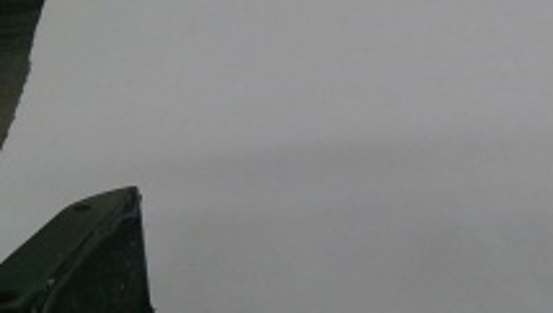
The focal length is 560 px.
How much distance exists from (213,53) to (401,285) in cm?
12.2

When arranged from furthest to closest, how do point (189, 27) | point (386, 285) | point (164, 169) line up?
point (189, 27) → point (164, 169) → point (386, 285)

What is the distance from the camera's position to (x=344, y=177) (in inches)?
7.05

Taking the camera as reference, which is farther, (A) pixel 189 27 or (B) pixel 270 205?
(A) pixel 189 27

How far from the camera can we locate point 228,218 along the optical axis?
17.5 centimetres

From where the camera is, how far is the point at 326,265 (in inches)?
6.29

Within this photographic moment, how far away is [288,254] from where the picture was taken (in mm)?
164

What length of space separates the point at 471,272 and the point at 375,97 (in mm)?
75

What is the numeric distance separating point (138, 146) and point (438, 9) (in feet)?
0.425

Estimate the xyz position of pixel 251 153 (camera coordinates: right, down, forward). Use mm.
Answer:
(-8, 0, 191)

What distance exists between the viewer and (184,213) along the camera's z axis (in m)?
0.178

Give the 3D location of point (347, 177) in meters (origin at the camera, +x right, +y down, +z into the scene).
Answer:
(0.023, 0.007, 0.179)

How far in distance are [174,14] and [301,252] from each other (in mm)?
130

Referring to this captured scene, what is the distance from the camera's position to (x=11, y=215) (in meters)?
0.186

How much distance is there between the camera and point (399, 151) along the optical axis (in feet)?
0.601

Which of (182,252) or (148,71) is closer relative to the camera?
(182,252)

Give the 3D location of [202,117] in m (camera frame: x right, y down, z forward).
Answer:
(-0.026, -0.013, 0.205)

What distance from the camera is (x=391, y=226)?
0.542 ft

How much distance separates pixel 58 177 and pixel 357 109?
105mm

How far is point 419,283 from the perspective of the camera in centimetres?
15.1

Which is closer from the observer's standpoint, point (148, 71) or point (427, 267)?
point (427, 267)

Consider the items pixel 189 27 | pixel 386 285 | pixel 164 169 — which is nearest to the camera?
pixel 386 285
